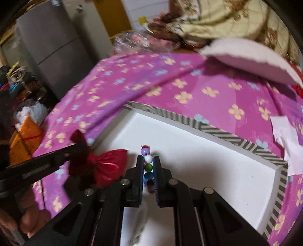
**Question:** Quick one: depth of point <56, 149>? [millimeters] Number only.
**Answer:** 265

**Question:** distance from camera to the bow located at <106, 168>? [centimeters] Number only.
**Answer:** 15.2

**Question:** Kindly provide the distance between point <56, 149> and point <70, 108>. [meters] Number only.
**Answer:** 0.204

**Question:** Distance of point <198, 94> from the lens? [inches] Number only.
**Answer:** 9.7

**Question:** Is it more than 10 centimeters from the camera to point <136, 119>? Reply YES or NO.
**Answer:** YES

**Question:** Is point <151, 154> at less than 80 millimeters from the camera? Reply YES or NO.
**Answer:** NO

